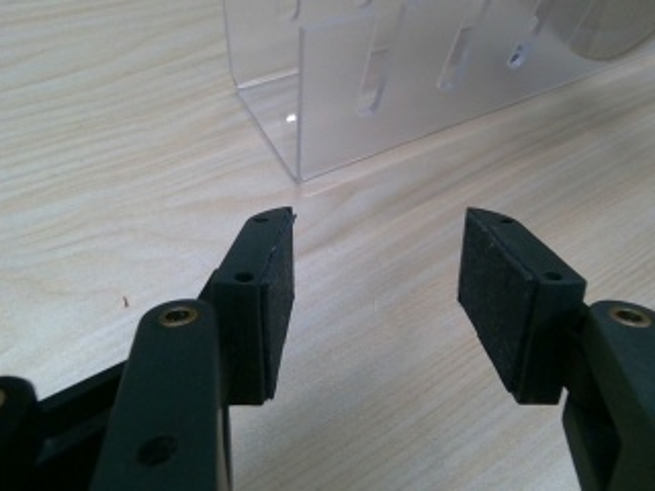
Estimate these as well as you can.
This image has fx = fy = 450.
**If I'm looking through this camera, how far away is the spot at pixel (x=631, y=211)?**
0.188 metres.

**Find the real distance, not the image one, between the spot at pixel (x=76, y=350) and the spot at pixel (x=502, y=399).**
0.135 metres.

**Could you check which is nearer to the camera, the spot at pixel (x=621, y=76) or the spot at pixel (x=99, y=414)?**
The spot at pixel (x=99, y=414).

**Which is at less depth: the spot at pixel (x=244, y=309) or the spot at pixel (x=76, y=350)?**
The spot at pixel (x=244, y=309).

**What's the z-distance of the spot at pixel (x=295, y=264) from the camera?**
0.162 metres.

